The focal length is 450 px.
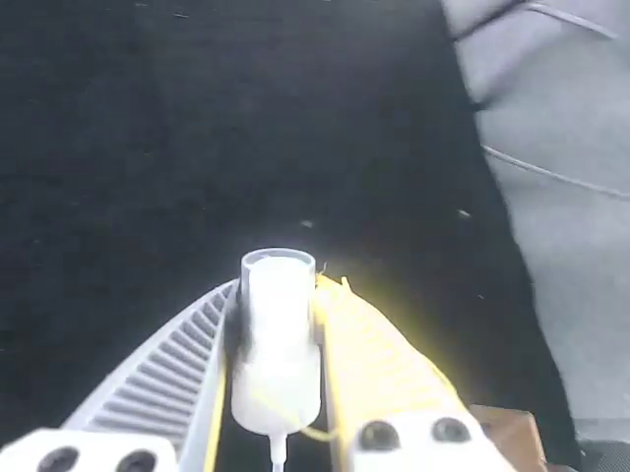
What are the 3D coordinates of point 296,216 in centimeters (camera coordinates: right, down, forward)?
(-0.5, -0.8, 29.8)

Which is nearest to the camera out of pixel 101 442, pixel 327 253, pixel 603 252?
pixel 101 442

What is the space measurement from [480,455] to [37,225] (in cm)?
22.3

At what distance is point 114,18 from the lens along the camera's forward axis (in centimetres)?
26.0

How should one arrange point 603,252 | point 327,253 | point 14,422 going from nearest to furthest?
point 14,422
point 327,253
point 603,252

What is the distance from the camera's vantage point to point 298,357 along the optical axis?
0.123 m

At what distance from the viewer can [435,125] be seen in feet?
1.271

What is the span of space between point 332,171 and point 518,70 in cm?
22.6

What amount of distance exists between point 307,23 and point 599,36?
0.245 meters

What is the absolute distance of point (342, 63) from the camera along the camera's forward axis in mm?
345

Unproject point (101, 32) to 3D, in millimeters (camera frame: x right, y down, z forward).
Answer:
(-115, -112, 255)

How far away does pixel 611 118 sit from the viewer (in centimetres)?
36.5

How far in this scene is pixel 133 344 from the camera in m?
0.234

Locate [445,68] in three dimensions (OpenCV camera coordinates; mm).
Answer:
(129, -147, 410)

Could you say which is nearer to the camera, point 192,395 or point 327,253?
point 192,395

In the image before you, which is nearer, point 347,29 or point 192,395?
point 192,395

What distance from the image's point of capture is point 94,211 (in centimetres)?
23.7

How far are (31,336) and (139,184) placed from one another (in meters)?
0.093

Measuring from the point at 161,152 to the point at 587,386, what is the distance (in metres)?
0.439

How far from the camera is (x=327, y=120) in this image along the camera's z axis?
0.326m

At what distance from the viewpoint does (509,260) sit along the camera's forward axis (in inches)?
15.97

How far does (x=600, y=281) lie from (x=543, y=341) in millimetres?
74

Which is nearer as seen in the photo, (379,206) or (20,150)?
(20,150)
